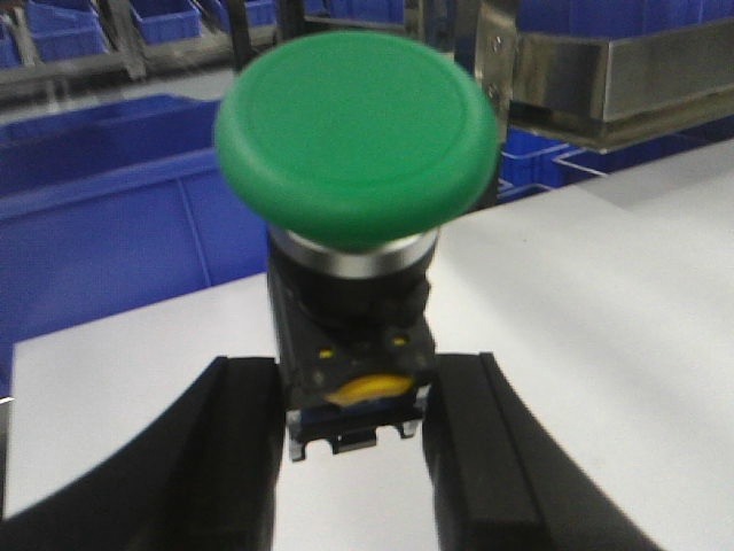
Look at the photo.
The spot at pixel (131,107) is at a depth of 113.2 cm.
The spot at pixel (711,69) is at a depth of 57.9 cm.
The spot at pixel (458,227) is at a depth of 60.8 cm.
